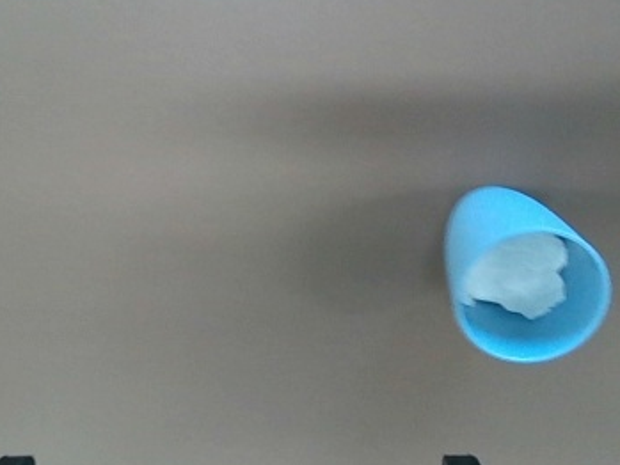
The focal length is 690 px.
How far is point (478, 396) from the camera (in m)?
0.498
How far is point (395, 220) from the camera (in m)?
0.454
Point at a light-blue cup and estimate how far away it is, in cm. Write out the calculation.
Location: (494, 213)
Edges: (467, 338), (564, 222)
Apparent size = √((564 - 467)² + (338 - 222)²) = 151 px
Real size ≈ 8.0 cm
Depth = focal length · real size / apparent size = 690 · 8.0 / 151 = 36.6 cm
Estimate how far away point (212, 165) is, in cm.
44.8
